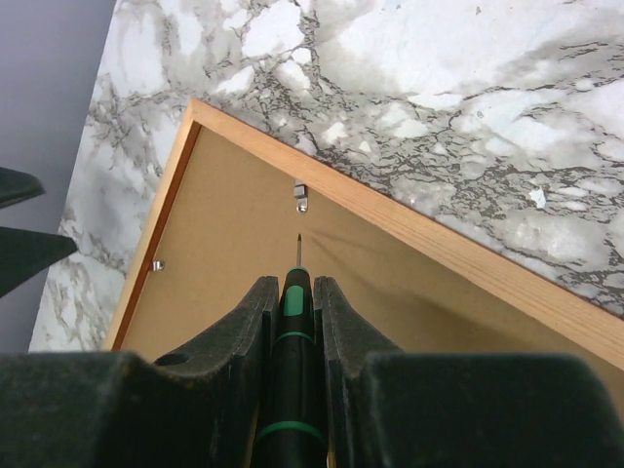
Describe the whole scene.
A dark gripper holds a slim black and green screwdriver over the brown back panel of a wooden frame. The frame has small metal pieces along its inner edges and lies on a white and grey marbled surface. A plain grey area is visible at the upper left, beyond the edge of that surface.
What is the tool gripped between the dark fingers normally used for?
Turning screws
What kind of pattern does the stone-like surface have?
White and grey marbling
Give me the direct distance from the surface at <52, 260> to the screwdriver at <293, 336>. Measure in cm. Tell me briefly.
About 28.5 centimeters, straight-line.
Estimate the distance between the camera and the screwdriver at <293, 336>. Measure in cm. Tell me briefly.
Around 11.1 centimeters.
